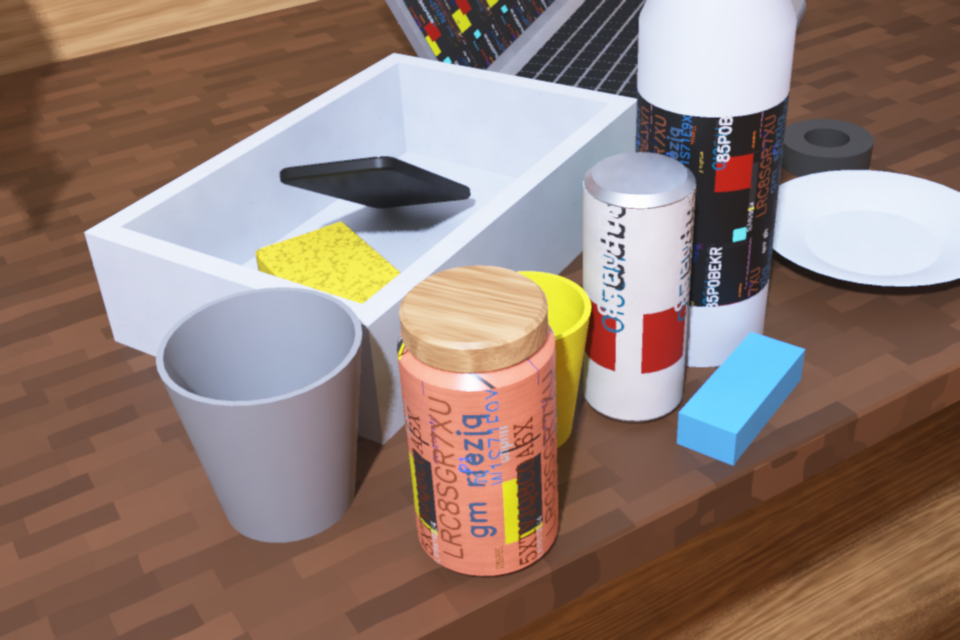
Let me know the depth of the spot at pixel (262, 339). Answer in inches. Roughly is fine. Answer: Around 22 inches.
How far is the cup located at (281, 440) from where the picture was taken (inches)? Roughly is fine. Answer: Roughly 19 inches from the viewpoint.
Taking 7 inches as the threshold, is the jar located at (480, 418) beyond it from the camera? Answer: yes
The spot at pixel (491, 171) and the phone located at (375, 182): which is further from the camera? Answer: The spot at pixel (491, 171) is further away.
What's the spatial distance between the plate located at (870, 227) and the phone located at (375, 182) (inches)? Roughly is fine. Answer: approx 13 inches
